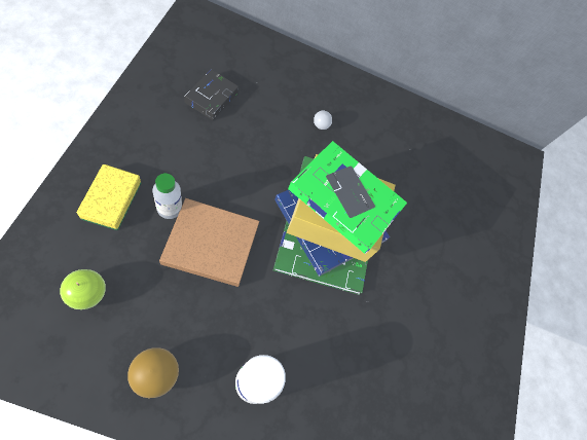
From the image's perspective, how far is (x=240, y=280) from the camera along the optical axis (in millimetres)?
778

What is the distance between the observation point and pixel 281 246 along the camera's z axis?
82.5cm

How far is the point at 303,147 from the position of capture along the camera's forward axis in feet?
3.061

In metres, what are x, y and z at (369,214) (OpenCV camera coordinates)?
(0.129, -0.010, 0.739)

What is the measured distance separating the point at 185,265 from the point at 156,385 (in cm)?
19.7

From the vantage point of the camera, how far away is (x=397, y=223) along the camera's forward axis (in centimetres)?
90.5

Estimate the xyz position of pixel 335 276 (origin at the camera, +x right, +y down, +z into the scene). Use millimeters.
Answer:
(80, 104, 822)

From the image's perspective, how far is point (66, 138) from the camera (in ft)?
5.698

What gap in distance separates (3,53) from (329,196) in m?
1.732

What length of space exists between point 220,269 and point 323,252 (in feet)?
0.608

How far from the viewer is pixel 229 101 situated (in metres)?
0.937

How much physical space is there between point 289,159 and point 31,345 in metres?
0.544

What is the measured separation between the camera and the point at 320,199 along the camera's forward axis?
0.732 meters

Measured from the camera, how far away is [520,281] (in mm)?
908

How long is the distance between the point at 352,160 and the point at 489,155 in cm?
44.4

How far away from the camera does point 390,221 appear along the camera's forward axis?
2.432ft

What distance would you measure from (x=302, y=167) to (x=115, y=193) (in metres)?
0.349

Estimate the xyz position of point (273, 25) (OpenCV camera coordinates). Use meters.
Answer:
(-0.046, -0.471, 1.068)
